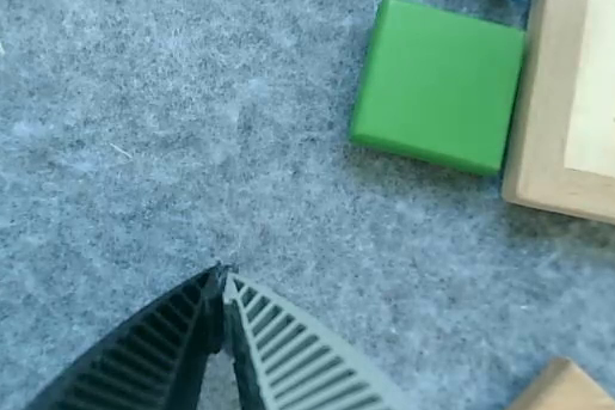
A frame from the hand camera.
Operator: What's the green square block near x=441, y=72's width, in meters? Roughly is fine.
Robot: 0.04 m
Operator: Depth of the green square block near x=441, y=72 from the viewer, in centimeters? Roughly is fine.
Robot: 13 cm
